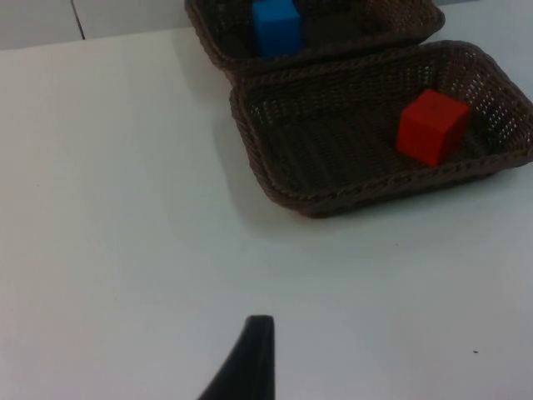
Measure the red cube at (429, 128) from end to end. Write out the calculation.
Real size: about 7.0 cm
Edges: (415, 158), (445, 95)
Size in pixels = sqrt((445 - 415)^2 + (158 - 95)^2) = 70 px
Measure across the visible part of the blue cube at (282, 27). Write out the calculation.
Real size: about 5.6 cm
Edges: (254, 29), (300, 26)
Size in pixels = sqrt((300 - 254)^2 + (29 - 26)^2) = 46 px
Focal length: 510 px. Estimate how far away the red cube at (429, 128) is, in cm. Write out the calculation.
Depth = focal length * real size / size in pixels = 510 * 7.0 / 70 = 51.0 cm
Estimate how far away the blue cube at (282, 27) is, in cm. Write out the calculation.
Depth = focal length * real size / size in pixels = 510 * 5.6 / 46 = 62.1 cm
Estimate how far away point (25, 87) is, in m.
0.656
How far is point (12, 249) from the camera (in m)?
0.490
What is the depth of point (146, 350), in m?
0.422
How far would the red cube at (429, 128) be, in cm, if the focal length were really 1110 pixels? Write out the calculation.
Depth = focal length * real size / size in pixels = 1110 * 7.0 / 70 = 111.0 cm
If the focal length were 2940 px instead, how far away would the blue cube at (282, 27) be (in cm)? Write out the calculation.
Depth = focal length * real size / size in pixels = 2940 * 5.6 / 46 = 357.9 cm
